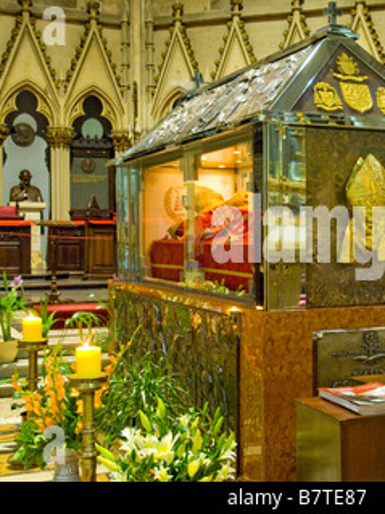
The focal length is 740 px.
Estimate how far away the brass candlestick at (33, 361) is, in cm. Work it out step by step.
Edges: (32, 340), (35, 389)
Physical size ≈ 29.9 cm
Size in pixels = √((35 − 32)² + (389 − 340)²) = 49 px
Distance = focal length × physical size ÷ size in pixels = 740 × 29.9 ÷ 49 = 451.6 cm
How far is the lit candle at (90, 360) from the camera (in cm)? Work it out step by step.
Edges: (86, 341), (86, 378)
Physical size ≈ 14.6 cm
Size in pixels = 378 − 341 = 37 px
Distance = focal length × physical size ÷ size in pixels = 740 × 14.6 ÷ 37 = 292.0 cm
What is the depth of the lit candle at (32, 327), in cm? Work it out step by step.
Edges: (31, 312), (31, 342)
Physical size ≈ 17.9 cm
Size in pixels = 342 − 312 = 30 px
Distance = focal length × physical size ÷ size in pixels = 740 × 17.9 ÷ 30 = 441.5 cm
